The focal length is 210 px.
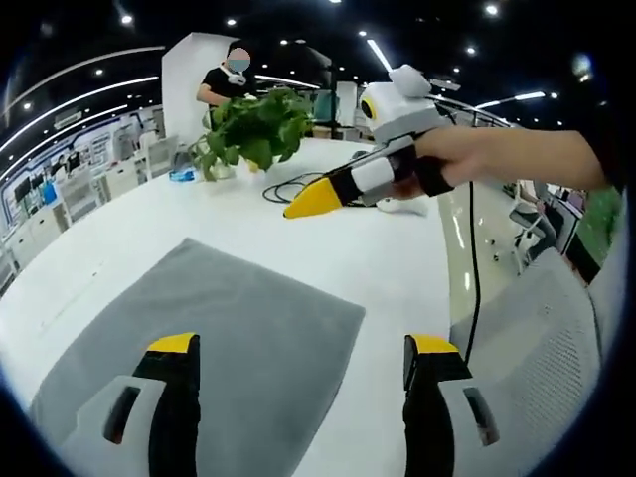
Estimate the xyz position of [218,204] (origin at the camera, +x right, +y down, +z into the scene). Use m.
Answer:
(-0.247, -0.101, 0.516)

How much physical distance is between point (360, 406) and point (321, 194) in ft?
0.664

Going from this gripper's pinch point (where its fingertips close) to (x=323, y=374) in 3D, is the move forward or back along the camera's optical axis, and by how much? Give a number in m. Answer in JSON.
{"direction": "forward", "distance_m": 0.061}

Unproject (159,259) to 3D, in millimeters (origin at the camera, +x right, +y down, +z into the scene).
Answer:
(-285, 33, 321)

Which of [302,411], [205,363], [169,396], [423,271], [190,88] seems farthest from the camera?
[190,88]

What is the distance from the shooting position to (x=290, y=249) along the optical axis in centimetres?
36.2

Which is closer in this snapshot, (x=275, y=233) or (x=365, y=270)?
(x=365, y=270)

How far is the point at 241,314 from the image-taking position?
245 millimetres

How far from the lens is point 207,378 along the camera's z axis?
168mm

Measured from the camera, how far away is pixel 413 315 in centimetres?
24.6

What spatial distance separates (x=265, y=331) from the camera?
0.228 meters

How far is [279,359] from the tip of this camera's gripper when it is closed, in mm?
109

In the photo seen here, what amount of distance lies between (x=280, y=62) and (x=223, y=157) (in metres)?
5.090

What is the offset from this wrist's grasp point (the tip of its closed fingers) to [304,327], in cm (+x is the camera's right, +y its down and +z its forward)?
(-0.5, 5.0, 11.1)

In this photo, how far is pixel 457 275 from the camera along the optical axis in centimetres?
146.2

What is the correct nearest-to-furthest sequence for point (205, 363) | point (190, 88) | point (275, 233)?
point (205, 363) < point (275, 233) < point (190, 88)

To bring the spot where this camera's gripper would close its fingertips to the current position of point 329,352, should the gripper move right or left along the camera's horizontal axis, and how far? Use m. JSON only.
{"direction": "right", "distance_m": 0.023}

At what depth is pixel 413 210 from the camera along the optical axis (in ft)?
1.571

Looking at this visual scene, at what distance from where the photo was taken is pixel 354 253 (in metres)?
0.355

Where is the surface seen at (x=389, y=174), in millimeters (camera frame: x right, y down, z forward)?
(63, -54, 155)

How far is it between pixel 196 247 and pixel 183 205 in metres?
0.256

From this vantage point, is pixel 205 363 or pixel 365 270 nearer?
pixel 205 363

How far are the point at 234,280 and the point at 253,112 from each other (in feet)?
1.465

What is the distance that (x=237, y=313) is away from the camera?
0.246 metres

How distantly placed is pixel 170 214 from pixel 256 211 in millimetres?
254

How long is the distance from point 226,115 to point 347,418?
2.300 feet

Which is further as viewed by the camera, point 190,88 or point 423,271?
point 190,88
